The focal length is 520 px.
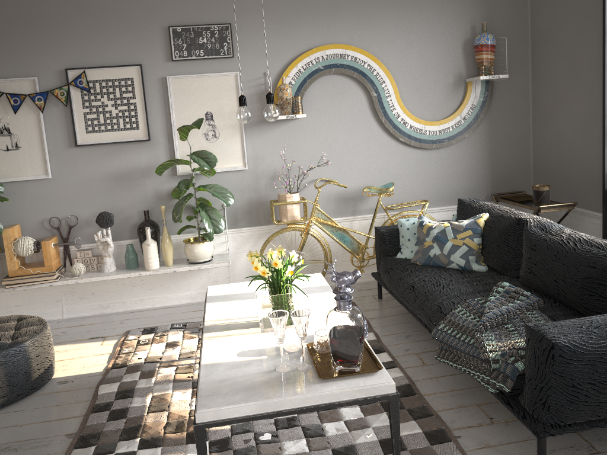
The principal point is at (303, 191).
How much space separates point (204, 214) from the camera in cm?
406

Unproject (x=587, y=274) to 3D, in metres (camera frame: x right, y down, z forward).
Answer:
(1.33, 0.39, 2.47)

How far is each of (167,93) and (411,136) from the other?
2090mm

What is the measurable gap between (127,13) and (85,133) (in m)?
1.00

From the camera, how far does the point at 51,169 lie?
4.18 metres

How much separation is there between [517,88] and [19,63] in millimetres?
4158

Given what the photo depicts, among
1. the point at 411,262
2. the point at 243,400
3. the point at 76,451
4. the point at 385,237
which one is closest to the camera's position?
the point at 243,400

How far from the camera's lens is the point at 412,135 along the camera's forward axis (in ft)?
15.0

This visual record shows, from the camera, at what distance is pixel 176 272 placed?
443cm

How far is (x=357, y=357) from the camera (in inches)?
77.0

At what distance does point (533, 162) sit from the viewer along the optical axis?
4.78 m

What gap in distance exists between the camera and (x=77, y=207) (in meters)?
4.25

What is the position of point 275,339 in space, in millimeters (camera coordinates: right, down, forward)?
(-125, 659, 2332)

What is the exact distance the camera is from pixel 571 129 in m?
4.22

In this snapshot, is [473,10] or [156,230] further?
[473,10]

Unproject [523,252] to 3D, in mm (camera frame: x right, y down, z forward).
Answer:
(1265, 348, 3020)

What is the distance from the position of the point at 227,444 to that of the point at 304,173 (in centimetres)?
231

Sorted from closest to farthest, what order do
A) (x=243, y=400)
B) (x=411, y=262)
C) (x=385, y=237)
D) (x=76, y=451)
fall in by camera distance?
(x=243, y=400) → (x=76, y=451) → (x=411, y=262) → (x=385, y=237)

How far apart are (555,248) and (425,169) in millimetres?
1984

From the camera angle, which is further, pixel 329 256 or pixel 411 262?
pixel 329 256

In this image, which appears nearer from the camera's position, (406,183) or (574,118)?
(574,118)

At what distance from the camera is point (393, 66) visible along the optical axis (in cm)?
450

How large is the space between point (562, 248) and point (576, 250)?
0.31 ft
